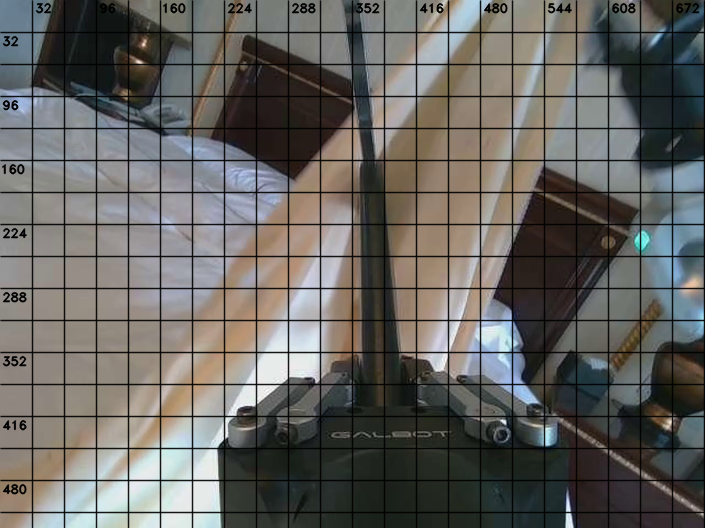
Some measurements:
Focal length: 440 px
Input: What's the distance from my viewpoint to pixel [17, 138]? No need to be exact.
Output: 1.0 meters
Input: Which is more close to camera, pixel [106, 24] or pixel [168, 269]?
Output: pixel [168, 269]
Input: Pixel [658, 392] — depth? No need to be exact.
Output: 1.3 meters
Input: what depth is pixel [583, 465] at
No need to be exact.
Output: 1.1 meters
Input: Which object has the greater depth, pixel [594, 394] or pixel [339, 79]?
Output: pixel [339, 79]
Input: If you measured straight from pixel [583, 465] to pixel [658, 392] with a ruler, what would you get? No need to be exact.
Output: 0.4 meters
